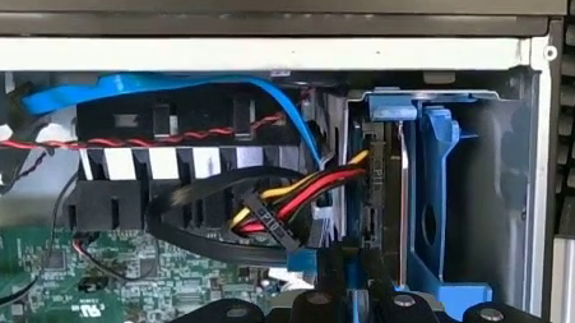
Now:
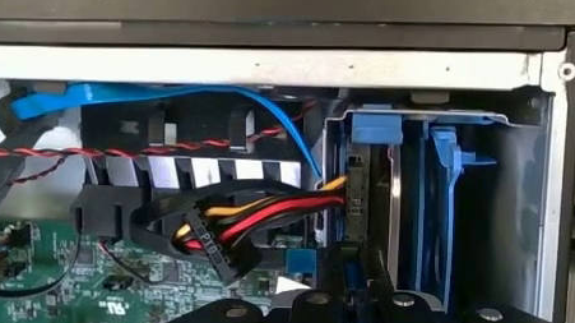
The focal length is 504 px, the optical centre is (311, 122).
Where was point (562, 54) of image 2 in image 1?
[546, 38]
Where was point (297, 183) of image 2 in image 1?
[295, 166]
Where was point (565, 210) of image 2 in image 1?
[550, 172]
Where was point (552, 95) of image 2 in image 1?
[539, 72]
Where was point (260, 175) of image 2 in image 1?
[260, 161]
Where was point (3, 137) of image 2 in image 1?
[10, 132]
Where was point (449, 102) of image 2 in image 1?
[455, 82]
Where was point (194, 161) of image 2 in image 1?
[195, 150]
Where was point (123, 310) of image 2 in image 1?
[98, 312]
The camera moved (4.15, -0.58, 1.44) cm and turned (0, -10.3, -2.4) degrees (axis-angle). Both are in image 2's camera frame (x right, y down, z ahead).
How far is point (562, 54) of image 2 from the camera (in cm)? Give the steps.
Match in image 1: (546, 38)
Lens distortion: small
Without the rotation = (546, 38) rotated by (0, 10.3, 2.4) degrees = (672, 42)
Disparity in x = 672 - 562 = 110 px
Pixels from centre = 672 - 311 = 361 px
Depth = (focal length * move right - pixels from centre * move ahead) / disparity = (504 * 4.15 - 361 * 1.44) / 110 = (2091.6 - 519.84) / 110 = 1571.76 / 110 = 14.3 cm
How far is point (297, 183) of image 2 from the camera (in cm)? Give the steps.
Match in image 1: (295, 166)
Lens distortion: small
Without the rotation = (295, 166) rotated by (0, 10.3, 2.4) degrees = (384, 168)
Disparity in x = 384 - 297 = 87 px
Pixels from centre = 384 - 311 = 73 px
Depth = (focal length * move right - pixels from centre * move ahead) / disparity = (504 * 4.15 - 73 * 1.44) / 87 = (2091.6 - 105.12) / 87 = 1986.48 / 87 = 22.8 cm
